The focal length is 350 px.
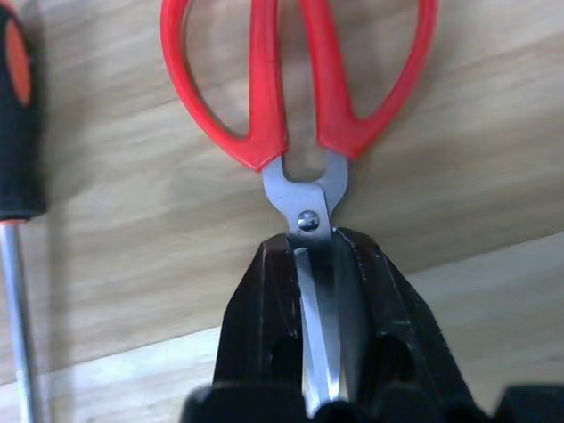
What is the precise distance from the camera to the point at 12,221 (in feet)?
0.395

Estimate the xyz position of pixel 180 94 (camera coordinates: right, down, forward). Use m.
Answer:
(-0.034, -0.039, 0.118)

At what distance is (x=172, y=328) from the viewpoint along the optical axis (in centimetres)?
12.0

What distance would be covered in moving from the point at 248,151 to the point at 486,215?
0.074 m

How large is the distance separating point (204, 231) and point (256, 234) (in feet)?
0.058

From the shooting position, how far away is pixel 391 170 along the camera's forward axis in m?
0.110

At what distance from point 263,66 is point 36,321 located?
120 millimetres

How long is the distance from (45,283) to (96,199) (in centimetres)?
3.7

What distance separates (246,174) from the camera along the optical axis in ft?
0.385

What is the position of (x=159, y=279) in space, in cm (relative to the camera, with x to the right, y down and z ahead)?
(-4.2, 2.3, 12.1)

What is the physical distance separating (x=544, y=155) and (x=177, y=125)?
11.6 centimetres

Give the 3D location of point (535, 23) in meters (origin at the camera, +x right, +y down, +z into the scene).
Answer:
(0.077, -0.057, 0.105)

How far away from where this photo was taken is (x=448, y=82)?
4.22 inches

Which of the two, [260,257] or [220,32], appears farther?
[220,32]

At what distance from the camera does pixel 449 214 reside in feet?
0.350

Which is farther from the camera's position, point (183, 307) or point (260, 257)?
point (183, 307)

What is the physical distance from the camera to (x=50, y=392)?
0.415 ft

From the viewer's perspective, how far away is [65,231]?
0.126 meters

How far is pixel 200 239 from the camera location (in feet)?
0.389

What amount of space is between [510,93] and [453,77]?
0.018 m
